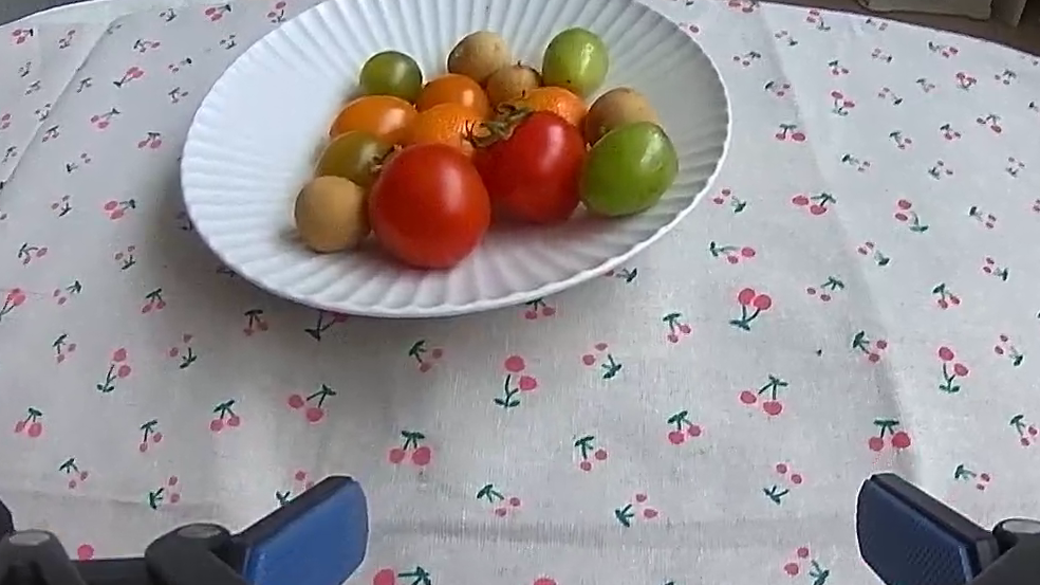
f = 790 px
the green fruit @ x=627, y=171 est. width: 3.3 centimetres
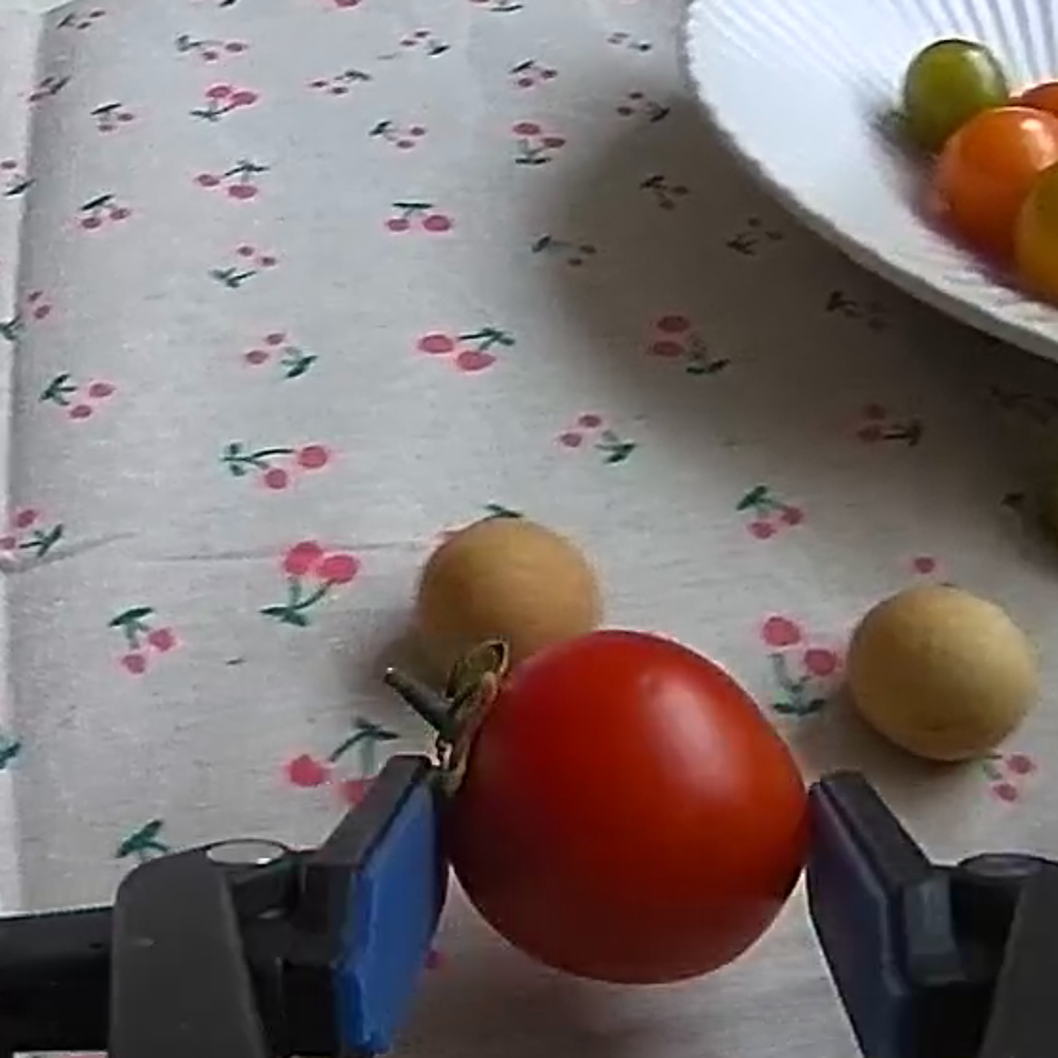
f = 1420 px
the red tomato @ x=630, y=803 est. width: 3.6 centimetres
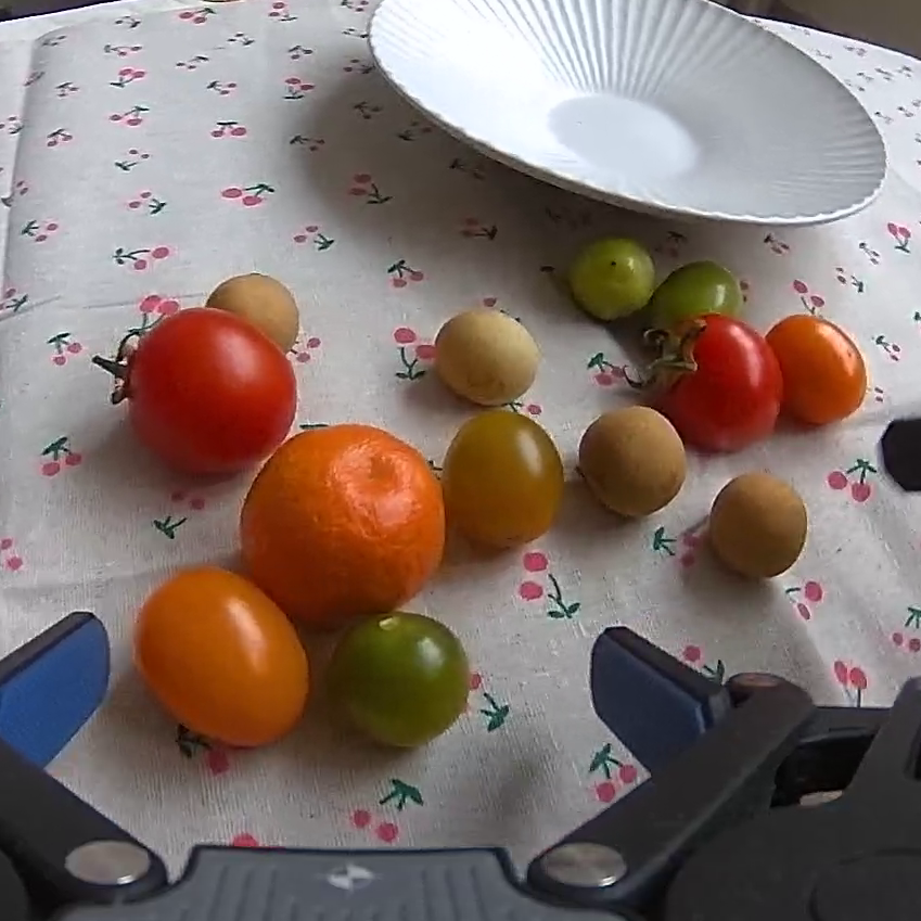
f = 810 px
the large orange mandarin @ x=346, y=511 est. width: 4.2 centimetres
